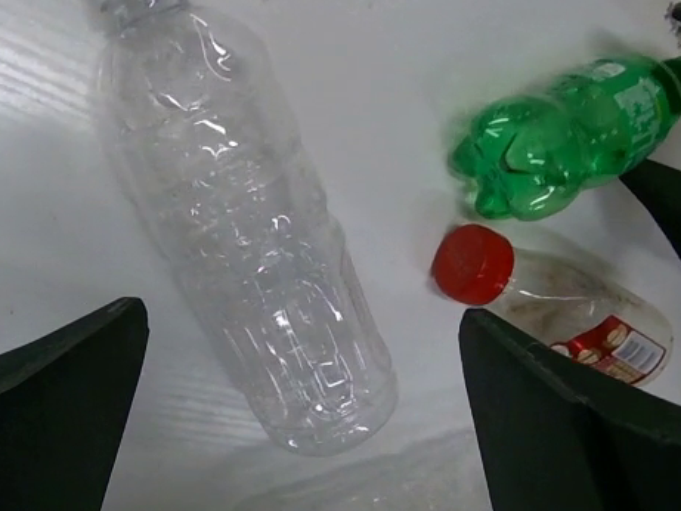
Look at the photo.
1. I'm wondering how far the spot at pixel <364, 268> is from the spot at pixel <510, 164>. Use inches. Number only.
3.4
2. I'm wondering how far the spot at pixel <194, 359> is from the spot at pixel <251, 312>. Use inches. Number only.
1.3
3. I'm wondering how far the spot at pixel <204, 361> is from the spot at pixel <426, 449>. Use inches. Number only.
5.7
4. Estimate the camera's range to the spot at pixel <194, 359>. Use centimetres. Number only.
25.6
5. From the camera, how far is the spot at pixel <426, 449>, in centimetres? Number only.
32.9
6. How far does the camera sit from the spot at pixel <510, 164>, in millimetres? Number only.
277
